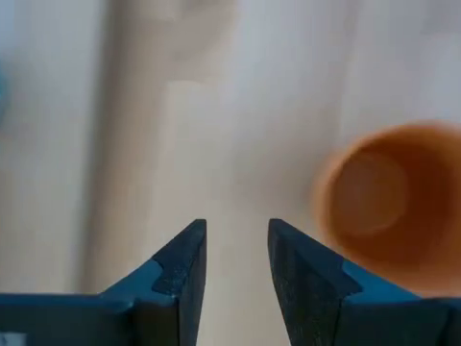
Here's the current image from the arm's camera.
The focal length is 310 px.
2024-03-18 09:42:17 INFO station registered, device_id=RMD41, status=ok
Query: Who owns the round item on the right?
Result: I can't tell from the photo who owns it.
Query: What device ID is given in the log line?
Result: The device ID is RMD41.
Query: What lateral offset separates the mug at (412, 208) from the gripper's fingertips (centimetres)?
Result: 14 centimeters right
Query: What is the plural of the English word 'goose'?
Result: The plural of 'goose' is 'geese'.
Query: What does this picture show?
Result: A blurry close-up from a gripper camera shows two dark jaws at the bottom and a round orange container on the right, over a pale surface.
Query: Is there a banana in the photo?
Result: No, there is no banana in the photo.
